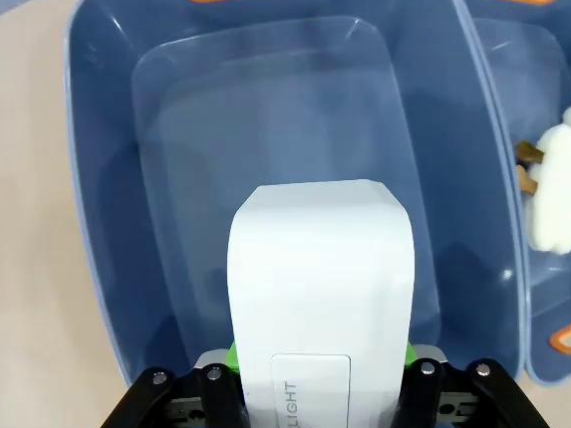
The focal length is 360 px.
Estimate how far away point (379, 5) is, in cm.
20.8
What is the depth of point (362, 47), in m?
0.23
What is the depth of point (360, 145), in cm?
23.7
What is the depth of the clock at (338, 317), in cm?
9.3
